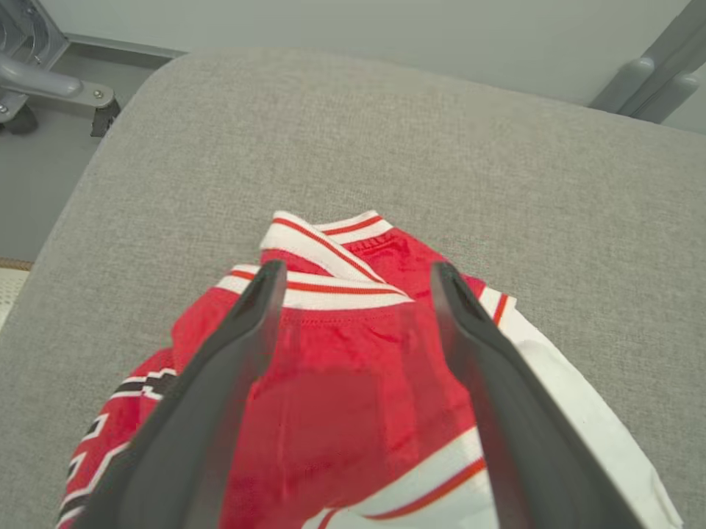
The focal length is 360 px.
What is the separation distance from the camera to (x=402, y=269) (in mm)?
191

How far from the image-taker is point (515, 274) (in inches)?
8.16

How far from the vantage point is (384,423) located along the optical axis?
129 millimetres

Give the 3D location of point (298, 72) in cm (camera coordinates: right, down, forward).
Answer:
(-4.1, -14.8, 27.0)

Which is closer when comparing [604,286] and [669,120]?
[604,286]

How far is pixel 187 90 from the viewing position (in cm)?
26.5

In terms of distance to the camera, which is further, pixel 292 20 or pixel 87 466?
pixel 292 20

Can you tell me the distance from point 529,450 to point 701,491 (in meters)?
0.20

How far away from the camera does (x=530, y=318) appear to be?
19.8 cm

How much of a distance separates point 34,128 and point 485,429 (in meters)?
0.87

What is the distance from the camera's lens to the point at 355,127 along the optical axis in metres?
0.24

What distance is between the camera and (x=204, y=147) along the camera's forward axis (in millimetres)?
240

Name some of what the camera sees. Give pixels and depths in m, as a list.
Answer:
- striped collar (325, 242): 0.179 m
- caster (23, 120): 0.606 m

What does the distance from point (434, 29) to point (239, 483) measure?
570mm

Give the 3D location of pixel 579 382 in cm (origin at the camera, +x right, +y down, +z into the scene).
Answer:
(10.9, 5.7, 17.4)

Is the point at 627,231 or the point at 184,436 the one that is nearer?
the point at 184,436

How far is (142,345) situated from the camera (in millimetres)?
193
